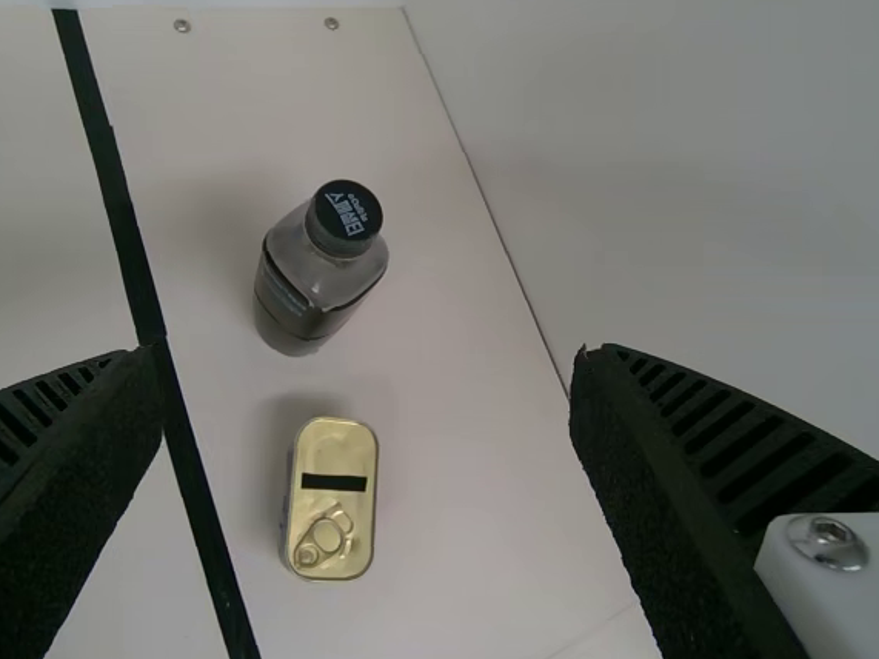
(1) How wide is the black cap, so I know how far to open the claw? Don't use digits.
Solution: four centimetres
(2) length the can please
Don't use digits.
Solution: ten centimetres
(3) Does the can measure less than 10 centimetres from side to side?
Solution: yes
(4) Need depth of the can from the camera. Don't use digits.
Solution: thirty-eight centimetres
